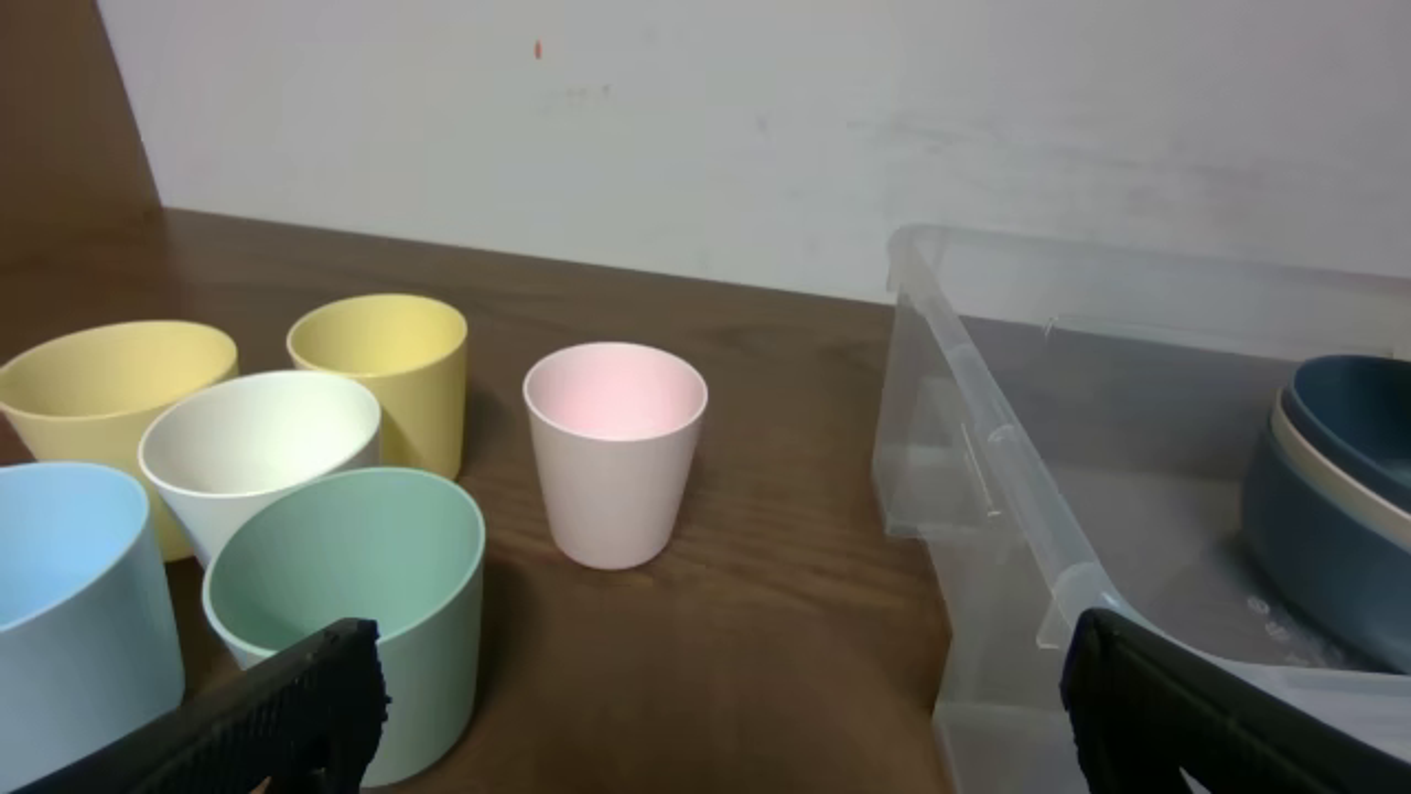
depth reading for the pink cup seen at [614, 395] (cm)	34
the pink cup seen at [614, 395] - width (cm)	7
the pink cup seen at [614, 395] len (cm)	10
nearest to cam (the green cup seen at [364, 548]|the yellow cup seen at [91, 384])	green cup
